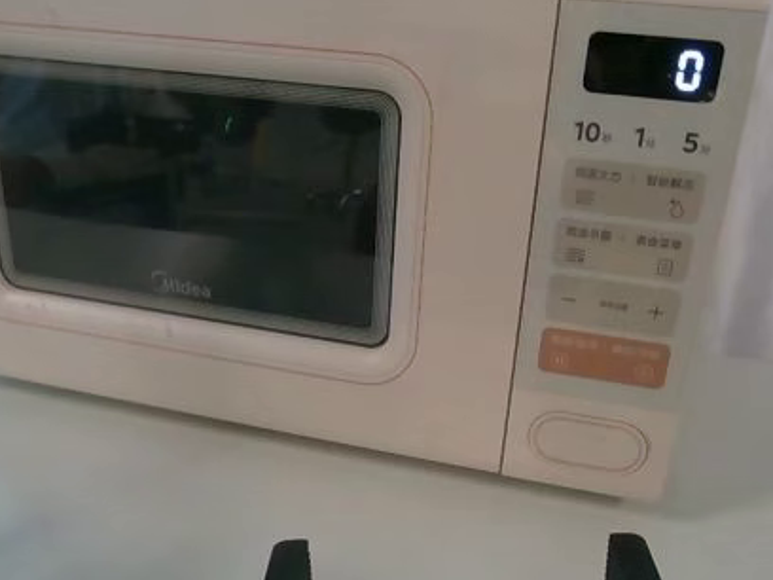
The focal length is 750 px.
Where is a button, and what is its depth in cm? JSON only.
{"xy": [599, 444], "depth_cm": 36.5}
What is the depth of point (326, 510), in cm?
36.8
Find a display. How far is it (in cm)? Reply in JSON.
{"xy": [624, 65], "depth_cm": 30.1}
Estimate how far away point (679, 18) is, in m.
0.291
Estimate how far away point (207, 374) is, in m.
0.405
